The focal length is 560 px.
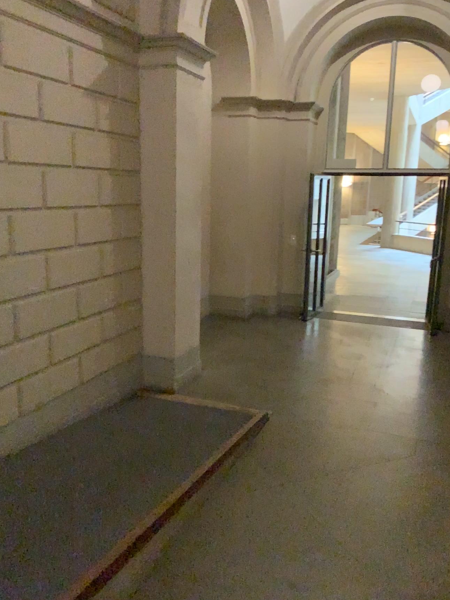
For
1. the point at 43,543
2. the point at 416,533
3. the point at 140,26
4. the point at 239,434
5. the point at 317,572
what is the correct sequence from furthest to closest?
the point at 140,26 → the point at 239,434 → the point at 416,533 → the point at 317,572 → the point at 43,543

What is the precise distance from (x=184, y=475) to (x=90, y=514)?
2.15 ft

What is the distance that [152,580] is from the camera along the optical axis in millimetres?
2729

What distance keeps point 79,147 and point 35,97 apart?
1.78 feet

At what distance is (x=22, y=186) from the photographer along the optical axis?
3507 millimetres

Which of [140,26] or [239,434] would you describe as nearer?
[239,434]

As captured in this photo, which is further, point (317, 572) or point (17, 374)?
point (17, 374)

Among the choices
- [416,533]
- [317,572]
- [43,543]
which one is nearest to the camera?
[43,543]

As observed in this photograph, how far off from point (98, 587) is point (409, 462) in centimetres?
247

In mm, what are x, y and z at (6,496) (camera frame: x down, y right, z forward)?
(1082, -1198, 3071)

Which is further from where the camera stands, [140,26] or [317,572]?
[140,26]

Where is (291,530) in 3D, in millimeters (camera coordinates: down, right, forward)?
(1309, 377, 3157)

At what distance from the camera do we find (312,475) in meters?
3.76

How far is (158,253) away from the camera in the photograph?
4933 millimetres

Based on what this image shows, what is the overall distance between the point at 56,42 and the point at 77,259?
4.86 feet

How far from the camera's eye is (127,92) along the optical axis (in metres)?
4.60

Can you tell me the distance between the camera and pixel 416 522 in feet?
10.7

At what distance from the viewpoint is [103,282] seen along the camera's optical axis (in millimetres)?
4528

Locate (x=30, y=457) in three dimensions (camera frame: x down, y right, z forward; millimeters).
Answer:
(1018, -1256, 3604)

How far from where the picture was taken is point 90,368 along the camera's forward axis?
445 cm

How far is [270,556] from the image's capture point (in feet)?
9.62

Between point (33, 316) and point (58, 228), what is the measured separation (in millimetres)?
649

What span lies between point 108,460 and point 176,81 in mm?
3154
